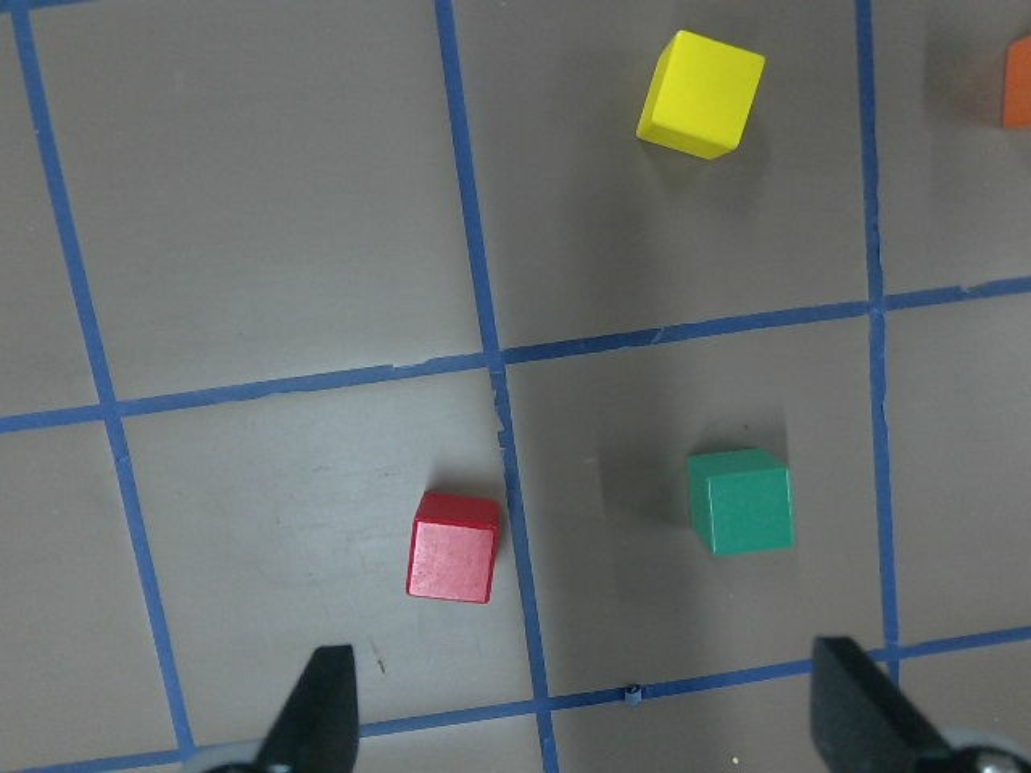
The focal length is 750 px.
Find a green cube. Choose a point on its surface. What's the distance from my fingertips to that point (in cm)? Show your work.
Where the fingertips would meet: at (577, 657), depth ≈ 16.0 cm
Green cube: at (738, 490), depth ≈ 43.1 cm
Forward = object depth - fingertip depth = 43.1 - 16.0 = 27.1 cm
Right of the fingertips ≈ 11.4 cm
Down from the fingertips ≈ 0.1 cm
Straight-line distance = √(forward² + right² + down²) = √(27.1² + 11.4² + 0.1²) = 29.4 cm
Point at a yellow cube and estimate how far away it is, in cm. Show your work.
Pixel: (706, 79)
Edge pixels: (651, 81), (748, 112)
Size in the image = √((748 - 651)² + (112 - 81)²) = 102 px
Physical size ≈ 5.4 cm
Depth = focal length × physical size / size in the image = 750 × 5.4 / 102 = 39.7 cm
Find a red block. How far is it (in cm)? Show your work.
Pixel: (453, 554)
Edge pixels: (446, 600), (461, 496)
Size in the image = √((461 - 446)² + (600 - 496)²) = 105 px
Physical size ≈ 6.4 cm
Depth = focal length × physical size / size in the image = 750 × 6.4 / 105 = 45.7 cm
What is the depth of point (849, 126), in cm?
44.7
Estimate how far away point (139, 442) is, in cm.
46.3
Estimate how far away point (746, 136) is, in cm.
44.6
